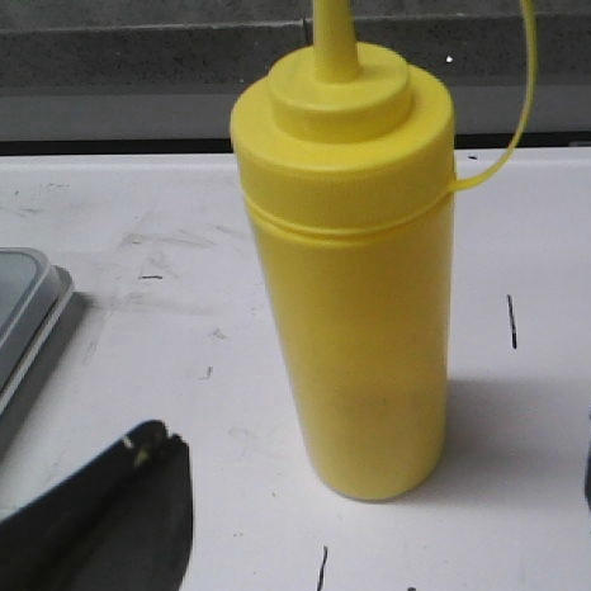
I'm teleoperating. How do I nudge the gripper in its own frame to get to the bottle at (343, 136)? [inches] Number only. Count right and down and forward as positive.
(-0.4, -2.1, 2.3)

